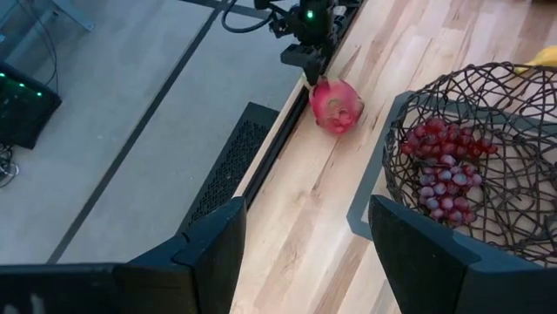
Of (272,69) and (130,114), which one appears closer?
(272,69)

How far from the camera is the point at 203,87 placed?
6.278 feet

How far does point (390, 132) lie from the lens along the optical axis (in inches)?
16.64

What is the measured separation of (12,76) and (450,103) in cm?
280.2

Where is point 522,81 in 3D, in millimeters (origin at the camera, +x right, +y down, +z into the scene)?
(392, -127, 453)

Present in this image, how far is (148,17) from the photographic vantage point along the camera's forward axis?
2.40 meters

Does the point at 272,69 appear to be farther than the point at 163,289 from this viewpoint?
Yes

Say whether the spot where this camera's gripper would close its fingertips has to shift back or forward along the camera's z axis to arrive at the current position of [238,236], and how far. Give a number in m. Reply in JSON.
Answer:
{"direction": "back", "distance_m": 0.018}

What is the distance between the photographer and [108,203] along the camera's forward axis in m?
1.79

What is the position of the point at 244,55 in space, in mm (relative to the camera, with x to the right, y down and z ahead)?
(-247, -709, 1910)

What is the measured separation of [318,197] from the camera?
53.2 cm

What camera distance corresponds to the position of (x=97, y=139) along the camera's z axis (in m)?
2.04

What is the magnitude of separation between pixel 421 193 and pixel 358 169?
0.12 m

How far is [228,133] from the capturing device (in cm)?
171.0

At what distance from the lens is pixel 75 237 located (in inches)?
69.96

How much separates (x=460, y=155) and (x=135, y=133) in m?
1.99

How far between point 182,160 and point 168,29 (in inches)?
47.98

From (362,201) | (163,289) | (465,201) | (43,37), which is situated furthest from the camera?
(43,37)

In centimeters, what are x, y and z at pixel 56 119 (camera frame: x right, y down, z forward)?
(-183.2, -33.2, 226.6)

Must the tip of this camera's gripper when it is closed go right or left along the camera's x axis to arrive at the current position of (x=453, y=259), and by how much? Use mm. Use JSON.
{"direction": "right", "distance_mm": 28}

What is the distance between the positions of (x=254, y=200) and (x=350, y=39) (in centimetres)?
42.0

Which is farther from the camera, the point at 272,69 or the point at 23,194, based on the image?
the point at 23,194

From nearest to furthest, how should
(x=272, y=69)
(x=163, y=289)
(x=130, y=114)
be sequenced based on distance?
(x=163, y=289) < (x=272, y=69) < (x=130, y=114)

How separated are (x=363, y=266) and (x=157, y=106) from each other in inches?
74.72

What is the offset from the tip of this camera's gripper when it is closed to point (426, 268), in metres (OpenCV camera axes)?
(0.027, 0.008, -0.038)

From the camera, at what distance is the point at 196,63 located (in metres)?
2.02

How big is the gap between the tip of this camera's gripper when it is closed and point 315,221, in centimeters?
42.3
